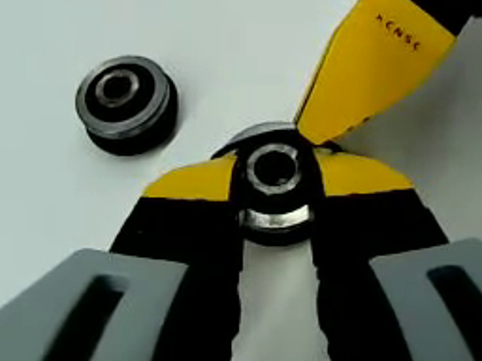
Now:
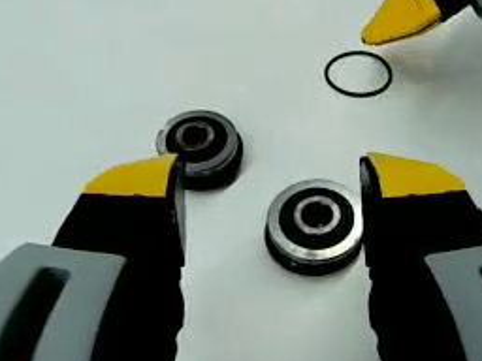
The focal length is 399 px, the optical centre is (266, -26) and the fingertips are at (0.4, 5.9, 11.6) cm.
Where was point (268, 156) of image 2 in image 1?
[209, 100]
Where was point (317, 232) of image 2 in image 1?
[277, 191]
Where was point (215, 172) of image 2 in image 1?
[146, 129]
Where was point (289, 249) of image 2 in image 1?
[248, 216]
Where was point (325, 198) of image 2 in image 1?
[282, 146]
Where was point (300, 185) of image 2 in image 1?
[247, 132]
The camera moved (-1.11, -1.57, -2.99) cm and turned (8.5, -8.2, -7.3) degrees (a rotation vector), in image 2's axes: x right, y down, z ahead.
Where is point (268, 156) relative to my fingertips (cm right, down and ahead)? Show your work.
Match in image 1: (209, 100)
Lens distortion: too large to triangulate
Depth ≈ 19.2 cm
Right of the camera ≈ 0.1 cm
Down from the camera ≈ 9.5 cm
From the fingertips = (right, down, depth) - fingertips = (0.1, 9.5, 19.2) - (0.4, 5.9, 11.6) = (-0.3, 3.6, 7.6) cm
Is that point where the fingertips would close? no
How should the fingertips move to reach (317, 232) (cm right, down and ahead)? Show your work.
Match in image 1: (277, 191)
Lens distortion: too large to triangulate
Depth ≈ 13.3 cm
Right of the camera ≈ 2.0 cm
Down from the camera ≈ 10.2 cm
From the fingertips = (right, down, depth) - fingertips = (2.0, 10.2, 13.3) - (0.4, 5.9, 11.6) = (1.6, 4.3, 1.7) cm
Is that point where the fingertips would close? no
